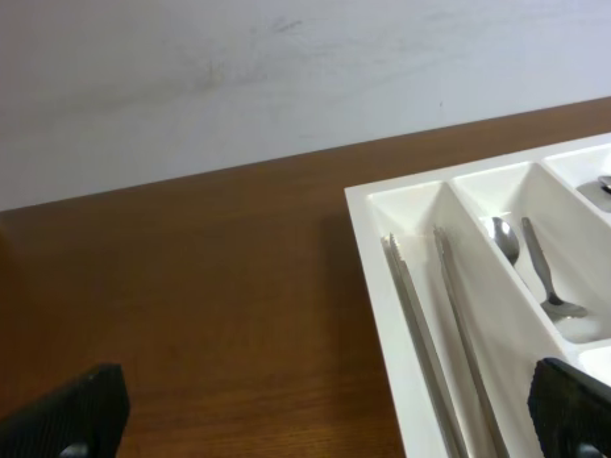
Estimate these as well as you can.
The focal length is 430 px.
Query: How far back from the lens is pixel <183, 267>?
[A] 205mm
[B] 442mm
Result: B
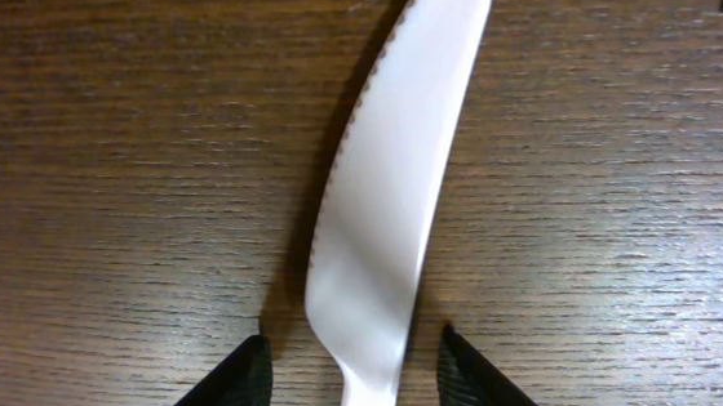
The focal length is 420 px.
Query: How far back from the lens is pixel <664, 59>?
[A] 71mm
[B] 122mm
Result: A
